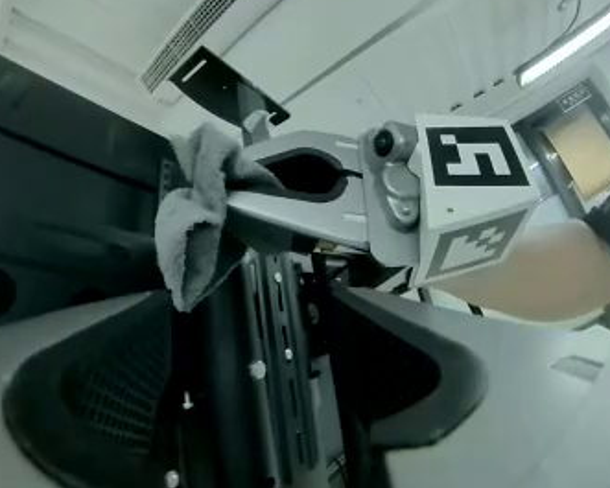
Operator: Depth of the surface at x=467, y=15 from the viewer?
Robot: About 1442 mm.
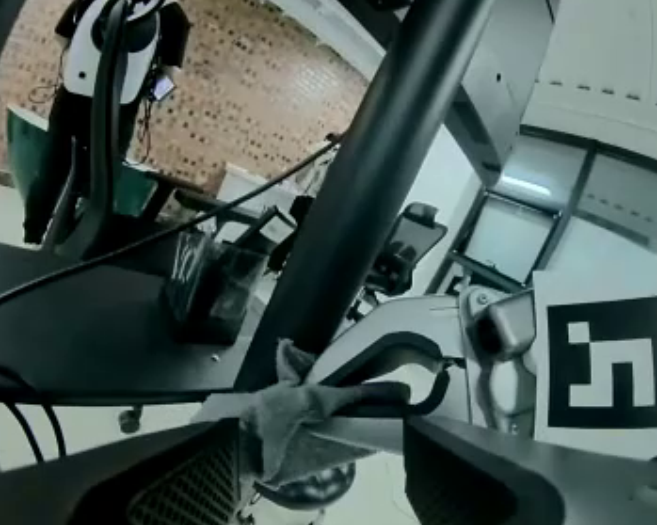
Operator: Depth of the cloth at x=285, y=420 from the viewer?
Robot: About 132 mm.
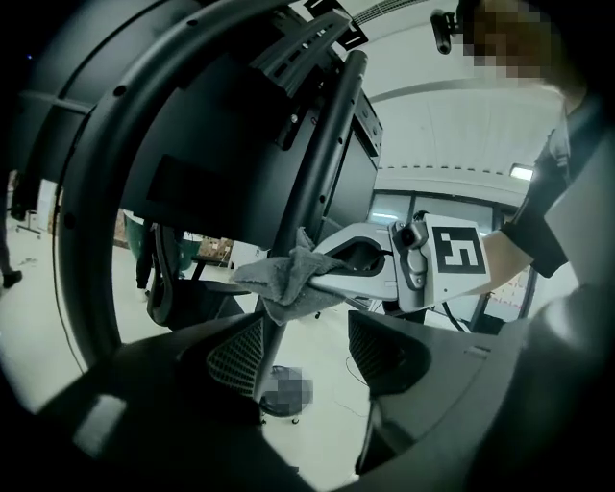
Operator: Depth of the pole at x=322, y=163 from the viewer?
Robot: About 168 mm.
